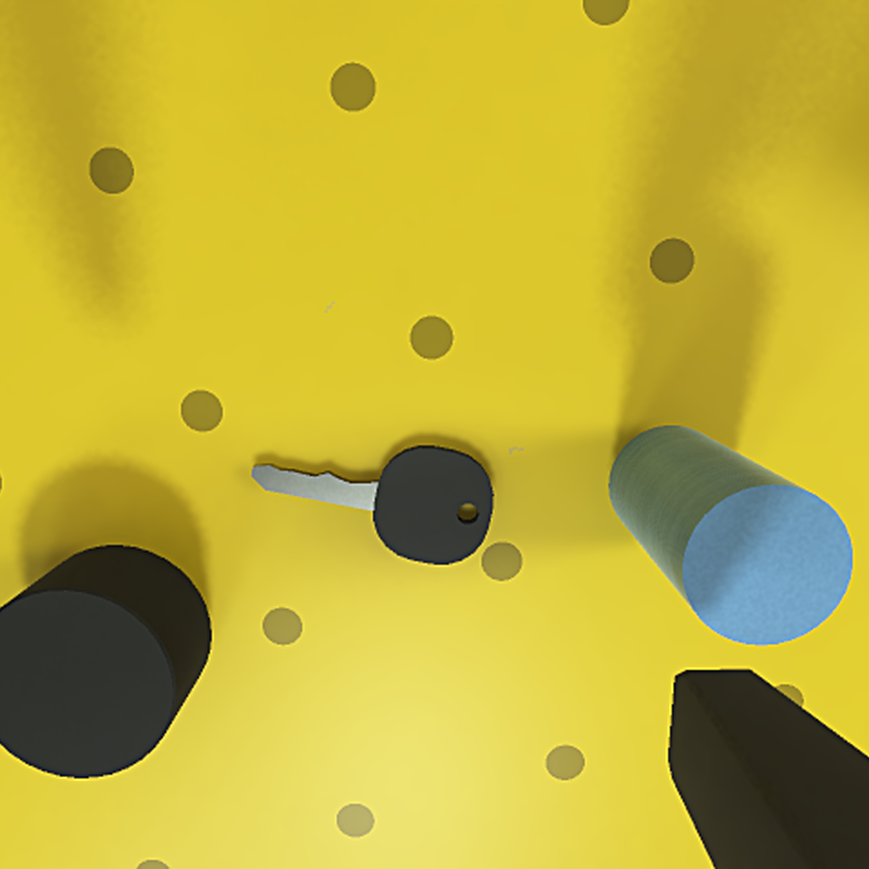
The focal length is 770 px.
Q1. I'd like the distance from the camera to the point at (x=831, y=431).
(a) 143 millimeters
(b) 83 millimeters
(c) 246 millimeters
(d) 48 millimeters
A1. (a) 143 millimeters

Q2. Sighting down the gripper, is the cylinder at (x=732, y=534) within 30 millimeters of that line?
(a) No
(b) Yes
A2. (a) No

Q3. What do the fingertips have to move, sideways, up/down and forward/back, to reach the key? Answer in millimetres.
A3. Right: 9 millimeters; up: 7 millimeters; forward: 58 millimeters

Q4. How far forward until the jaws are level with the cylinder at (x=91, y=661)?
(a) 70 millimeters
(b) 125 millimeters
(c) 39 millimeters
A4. (c) 39 millimeters

